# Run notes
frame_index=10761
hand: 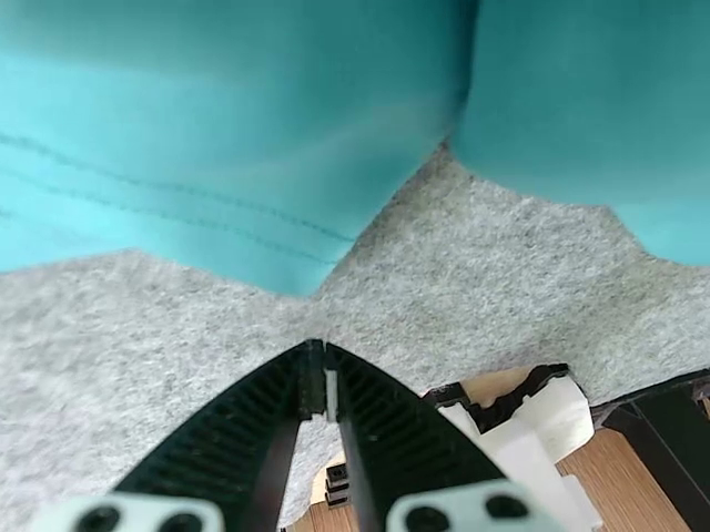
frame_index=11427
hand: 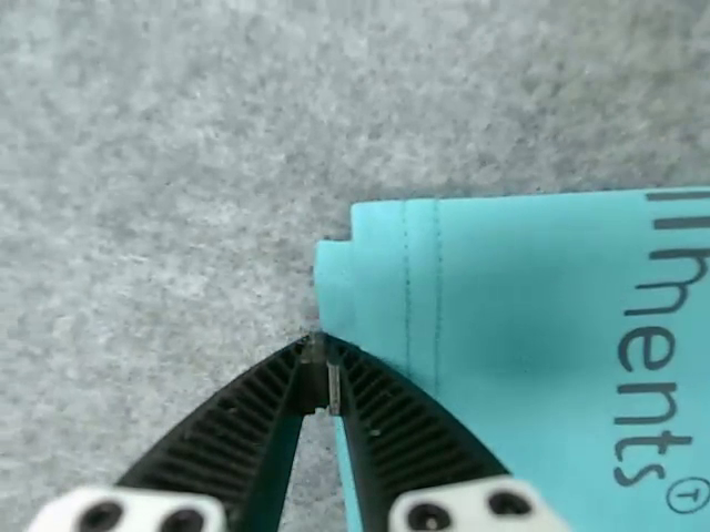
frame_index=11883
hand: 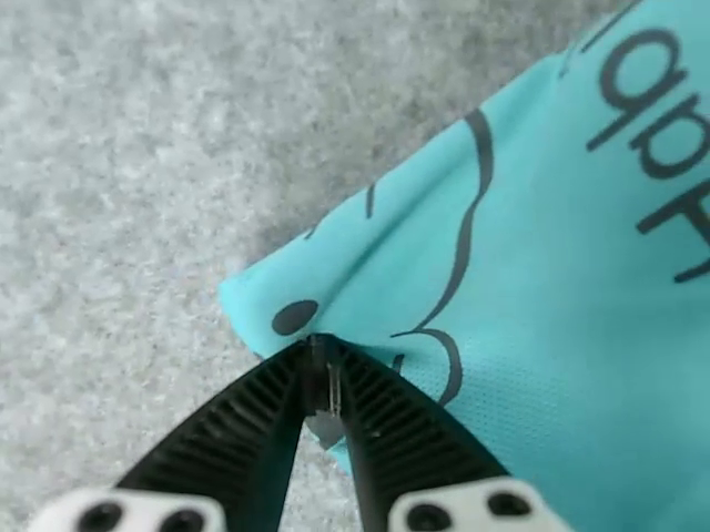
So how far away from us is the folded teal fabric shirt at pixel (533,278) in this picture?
0.110 m
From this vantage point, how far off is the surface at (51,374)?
0.131 m
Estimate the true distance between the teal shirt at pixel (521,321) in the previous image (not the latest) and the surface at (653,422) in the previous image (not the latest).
0.040 m
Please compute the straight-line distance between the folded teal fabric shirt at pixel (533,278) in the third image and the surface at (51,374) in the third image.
0.121 m
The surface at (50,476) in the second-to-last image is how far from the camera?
0.137 m
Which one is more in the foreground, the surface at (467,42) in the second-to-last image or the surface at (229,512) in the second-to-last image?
The surface at (229,512) in the second-to-last image
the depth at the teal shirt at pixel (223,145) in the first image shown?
0.096 m
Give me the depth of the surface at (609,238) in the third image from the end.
0.161 m
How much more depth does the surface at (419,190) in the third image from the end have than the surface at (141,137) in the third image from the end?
0.030 m
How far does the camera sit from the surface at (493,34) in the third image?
0.099 m
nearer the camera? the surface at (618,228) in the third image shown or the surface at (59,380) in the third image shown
The surface at (618,228) in the third image shown
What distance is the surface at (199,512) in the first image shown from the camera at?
0.073 m
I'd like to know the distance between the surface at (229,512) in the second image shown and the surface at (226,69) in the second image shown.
0.080 m
